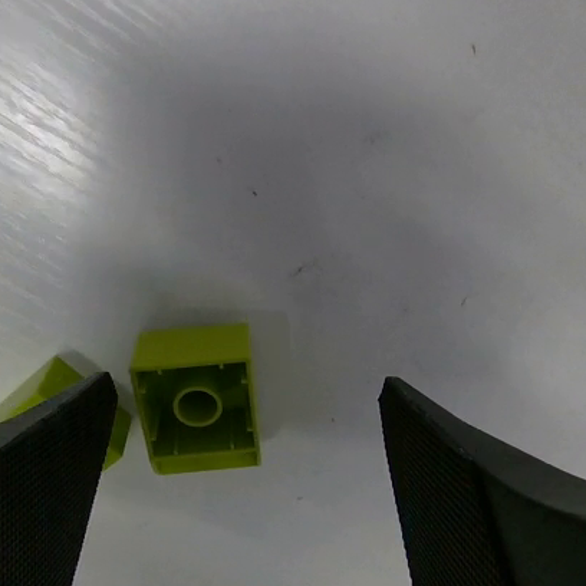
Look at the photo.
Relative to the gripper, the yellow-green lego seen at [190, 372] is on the left.
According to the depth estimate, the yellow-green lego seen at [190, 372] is 6.0 inches from the camera.
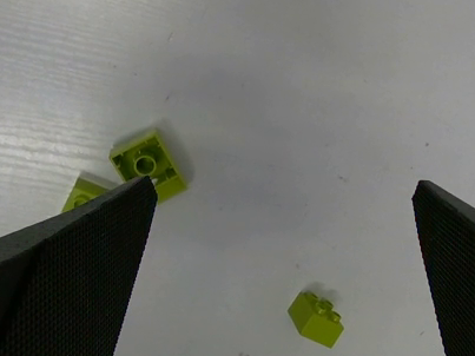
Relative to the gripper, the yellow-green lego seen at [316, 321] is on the right.
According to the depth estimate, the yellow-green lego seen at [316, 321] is 13.4 inches from the camera.
